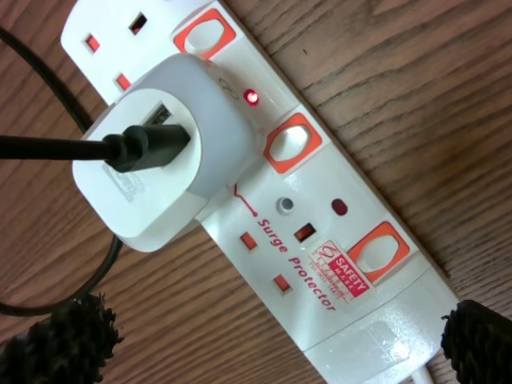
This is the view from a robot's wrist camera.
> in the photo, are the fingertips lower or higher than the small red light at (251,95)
lower
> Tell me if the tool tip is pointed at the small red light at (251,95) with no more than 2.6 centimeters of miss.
no
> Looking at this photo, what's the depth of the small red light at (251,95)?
13.4 centimeters
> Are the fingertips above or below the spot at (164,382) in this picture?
above
